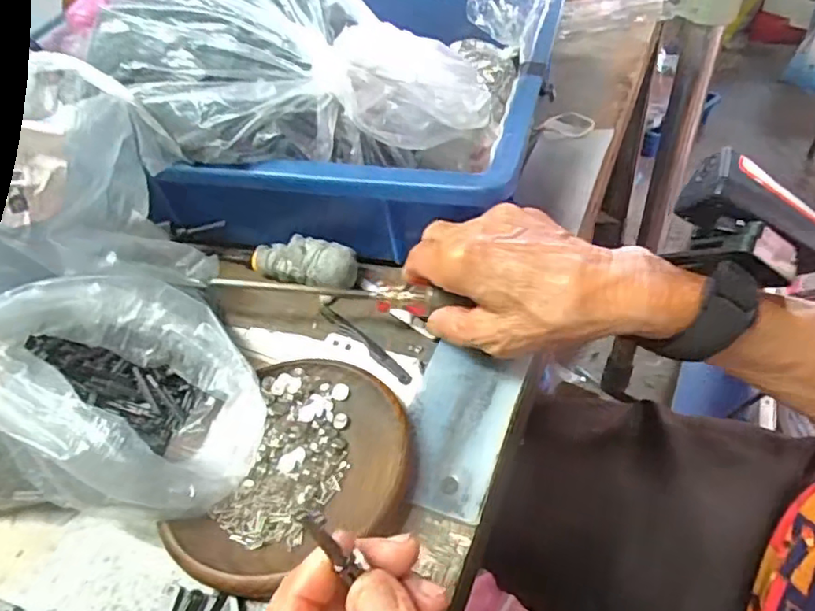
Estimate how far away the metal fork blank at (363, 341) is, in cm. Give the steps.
Opposite edges: (322, 301), (406, 386)
True size ≈ 6.8 cm
Apparent size = √((406 − 322)² + (386 − 301)²) = 120 px
Focal length ≈ 600 px
Distance from the camera = focal length × true size / apparent size = 600 × 6.8 / 120 = 34.0 cm
